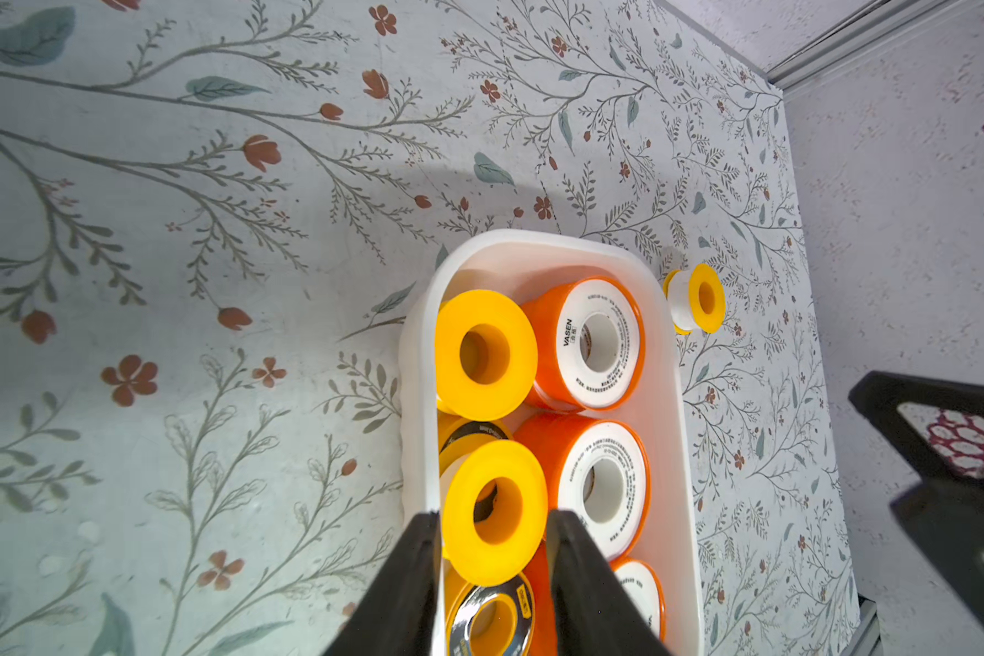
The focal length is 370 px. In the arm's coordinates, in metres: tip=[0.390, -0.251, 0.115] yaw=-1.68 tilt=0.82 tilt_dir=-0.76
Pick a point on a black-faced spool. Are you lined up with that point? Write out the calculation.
Black-faced spool: at (472, 433)
Spot straight below the gripper: (383, 457)
Gap right in the picture ~ 0.036 m
Gap up in the picture ~ 0.012 m
Picture right, in the arm's axes = (cos(yaw), sin(yaw)) = (cos(-1.68), sin(-1.68)) = (-0.109, -0.994)
Picture up, in the arm's axes = (-sin(yaw), cos(yaw)) = (0.994, -0.109)
Move = gap right * picture right + gap up * picture up = 0.036 * (-0.109, -0.994) + 0.012 * (0.994, -0.109) = (0.008, -0.037) m
Goal = tip + move = (0.390, -0.251) + (0.008, -0.037) = (0.398, -0.288) m
Distance to move = sqrt(0.008**2 + (-0.037)**2) = 0.038 m
Lined up (within 0.02 m)? 0.038 >= 0.02, so no
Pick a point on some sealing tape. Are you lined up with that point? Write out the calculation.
Sealing tape: at (597, 342)
Spot straight below the gripper: (383, 457)
Gap right in the picture ~ 0.113 m
Gap up in the picture ~ 0.058 m
Picture right, in the arm's axes = (cos(yaw), sin(yaw)) = (cos(-1.68), sin(-1.68)) = (-0.109, -0.994)
Picture up, in the arm's axes = (-sin(yaw), cos(yaw)) = (0.994, -0.109)
Move = gap right * picture right + gap up * picture up = 0.113 * (-0.109, -0.994) + 0.058 * (0.994, -0.109) = (0.045, -0.119) m
Goal = tip + move = (0.390, -0.251) + (0.045, -0.119) = (0.435, -0.370) m
Distance to move = sqrt(0.045**2 + (-0.119)**2) = 0.127 m
Lined up (within 0.02 m)? 0.127 >= 0.02, so no
